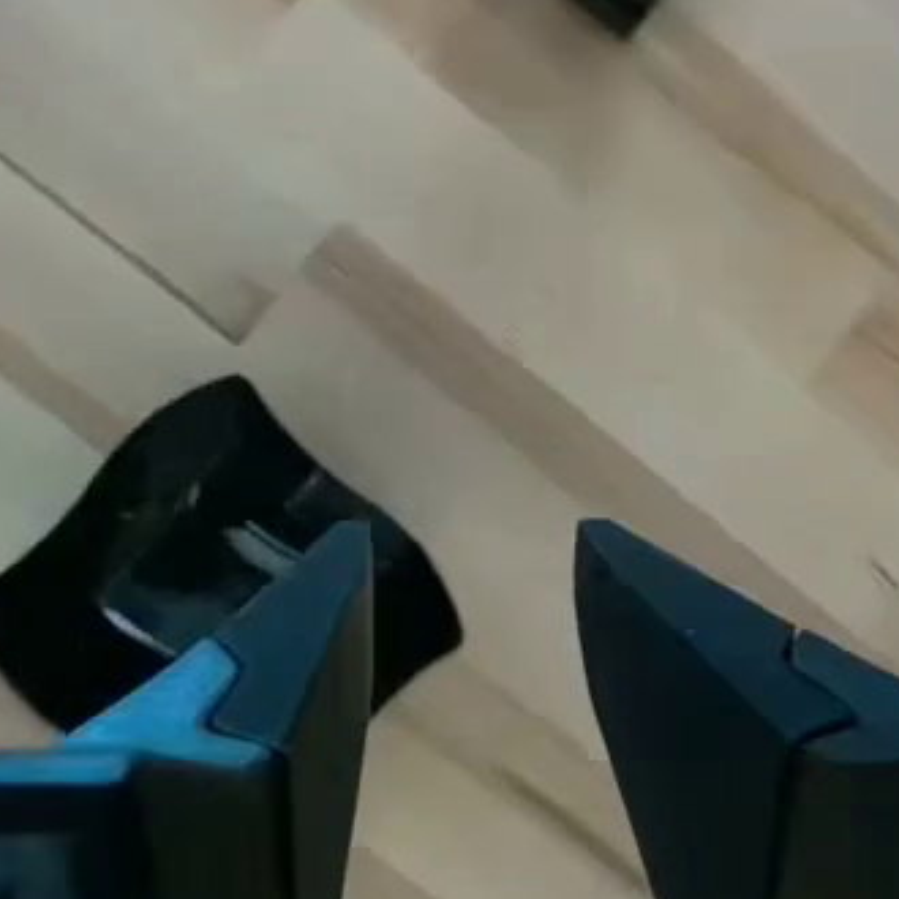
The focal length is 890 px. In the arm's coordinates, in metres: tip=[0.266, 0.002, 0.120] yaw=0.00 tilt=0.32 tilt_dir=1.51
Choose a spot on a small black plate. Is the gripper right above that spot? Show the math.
Small black plate: at (183, 573)
Going straight down, the gripper lands at: (440, 466)
Gap right in the image ≈ -0.062 m
Gap up in the image ≈ -0.023 m
Image right, in the arm's axes = (cos(yaw), sin(yaw)) = (cos(0.00), sin(0.00)) = (1.000, 0.000)
Image up, in the arm's axes = (-sin(yaw), cos(yaw)) = (0.000, 1.000)
Move = gap right × image right + gap up × image up = -0.062 × (1.000, 0.000) + (-0.023) × (0.000, 1.000) = (-0.062, -0.023) m
Target = tip + move = (0.266, 0.002) + (-0.062, -0.023) = (0.204, -0.021) m
Distance to move = √((-0.062)² + (-0.023)²) = 0.066 m
Lined up (within 0.02 m)? 0.066 ≥ 0.02, so no
